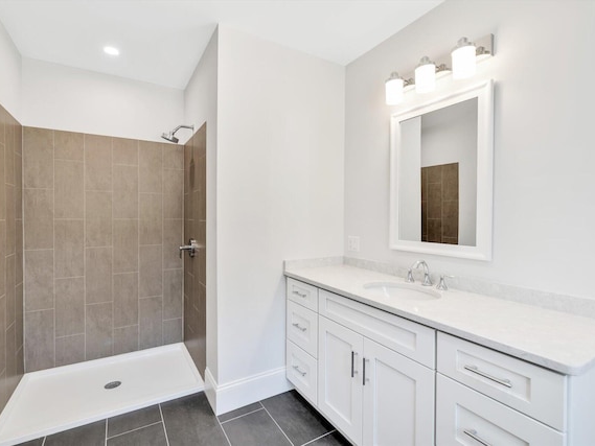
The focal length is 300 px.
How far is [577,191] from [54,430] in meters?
2.91

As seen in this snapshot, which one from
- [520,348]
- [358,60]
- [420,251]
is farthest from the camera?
[358,60]

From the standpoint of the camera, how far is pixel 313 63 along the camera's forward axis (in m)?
2.24

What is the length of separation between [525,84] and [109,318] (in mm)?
3247

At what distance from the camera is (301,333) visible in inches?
76.8

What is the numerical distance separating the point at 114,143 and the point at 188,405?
7.14 feet

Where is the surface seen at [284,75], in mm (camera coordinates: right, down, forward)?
(-91, -1048, 2106)

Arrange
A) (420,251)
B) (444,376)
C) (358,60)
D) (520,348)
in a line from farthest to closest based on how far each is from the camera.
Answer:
(358,60) > (420,251) > (444,376) > (520,348)

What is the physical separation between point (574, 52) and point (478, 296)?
1102 mm

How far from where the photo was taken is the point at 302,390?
1909mm

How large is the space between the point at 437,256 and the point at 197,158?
1868 mm

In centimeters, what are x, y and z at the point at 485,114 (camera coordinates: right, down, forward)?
(92, -53, 148)

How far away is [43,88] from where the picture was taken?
2.28 m

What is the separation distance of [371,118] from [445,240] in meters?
1.01

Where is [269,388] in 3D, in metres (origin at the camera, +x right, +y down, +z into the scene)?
(-0.20, 1.14, 2.05)

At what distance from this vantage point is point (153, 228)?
270 centimetres

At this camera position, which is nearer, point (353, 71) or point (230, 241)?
point (230, 241)

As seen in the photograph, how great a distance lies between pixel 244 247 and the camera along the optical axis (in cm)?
195

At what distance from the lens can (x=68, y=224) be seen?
237cm

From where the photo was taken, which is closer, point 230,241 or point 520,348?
point 520,348

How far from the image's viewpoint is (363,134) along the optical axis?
2211 mm

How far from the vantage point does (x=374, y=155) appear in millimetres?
2123

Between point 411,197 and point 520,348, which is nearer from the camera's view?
point 520,348
